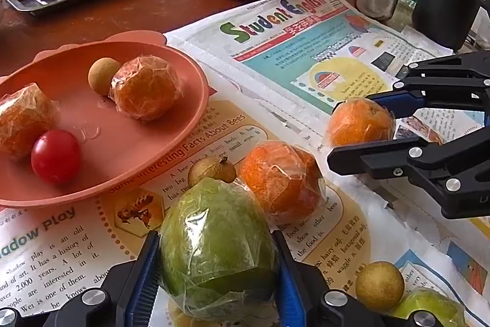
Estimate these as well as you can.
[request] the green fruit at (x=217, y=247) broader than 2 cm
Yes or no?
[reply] Yes
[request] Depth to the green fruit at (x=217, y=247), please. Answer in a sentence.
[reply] The z-distance from the camera to the green fruit at (x=217, y=247) is 9.0 cm.
